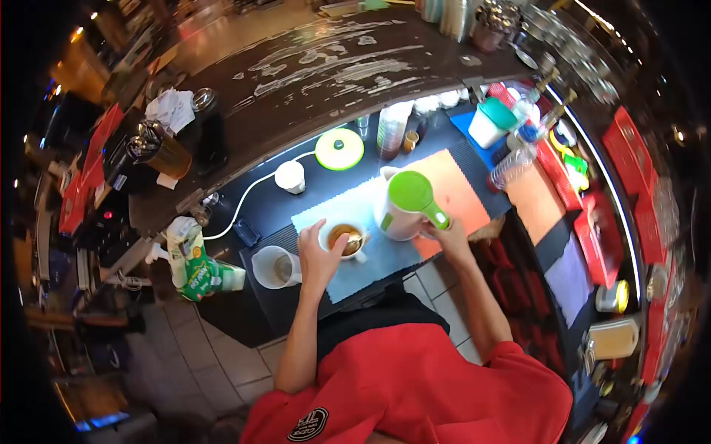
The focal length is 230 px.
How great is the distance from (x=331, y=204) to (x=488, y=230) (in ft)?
2.21

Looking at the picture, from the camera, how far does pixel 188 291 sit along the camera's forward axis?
0.37 meters

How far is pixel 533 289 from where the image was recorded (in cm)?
82.0

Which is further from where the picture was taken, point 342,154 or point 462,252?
point 342,154

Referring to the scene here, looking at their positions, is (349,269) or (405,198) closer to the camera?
(405,198)

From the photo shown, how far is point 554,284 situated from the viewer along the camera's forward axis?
0.62 metres

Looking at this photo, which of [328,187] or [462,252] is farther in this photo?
[328,187]

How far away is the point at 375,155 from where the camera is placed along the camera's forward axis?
752mm

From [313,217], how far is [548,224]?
0.92 metres

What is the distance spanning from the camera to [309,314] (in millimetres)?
375

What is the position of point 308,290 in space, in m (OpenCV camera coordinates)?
(-0.095, 0.118, 0.388)

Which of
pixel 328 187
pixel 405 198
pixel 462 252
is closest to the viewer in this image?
pixel 462 252

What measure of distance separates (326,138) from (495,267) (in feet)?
4.16

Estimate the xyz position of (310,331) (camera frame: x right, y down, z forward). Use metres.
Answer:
(-0.095, 0.196, 0.378)

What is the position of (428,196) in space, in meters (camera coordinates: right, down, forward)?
(0.138, -0.058, 0.457)

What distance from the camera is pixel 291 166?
63.1 cm

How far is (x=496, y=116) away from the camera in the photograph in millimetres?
614

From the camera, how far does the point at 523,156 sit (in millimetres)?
513

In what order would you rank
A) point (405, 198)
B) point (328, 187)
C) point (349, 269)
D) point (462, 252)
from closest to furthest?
point (462, 252)
point (405, 198)
point (349, 269)
point (328, 187)

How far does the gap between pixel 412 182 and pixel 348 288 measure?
34.7 cm

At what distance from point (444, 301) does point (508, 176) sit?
1.04m

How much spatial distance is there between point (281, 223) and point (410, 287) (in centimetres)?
107.9

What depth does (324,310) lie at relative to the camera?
2.026 ft
